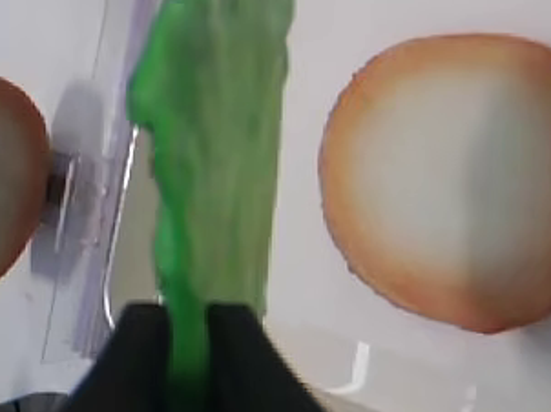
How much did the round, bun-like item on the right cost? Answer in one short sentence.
The photo can't show what it cost, so I can't tell.

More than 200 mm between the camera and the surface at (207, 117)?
no

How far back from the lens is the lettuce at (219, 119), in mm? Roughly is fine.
120 mm

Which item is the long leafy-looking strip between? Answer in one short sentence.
It is between the two round, brown-edged, bun-like items.

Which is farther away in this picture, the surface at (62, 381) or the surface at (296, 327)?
the surface at (62, 381)

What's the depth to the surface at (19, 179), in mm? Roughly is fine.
369 mm

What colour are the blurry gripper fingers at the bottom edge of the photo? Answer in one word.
Black

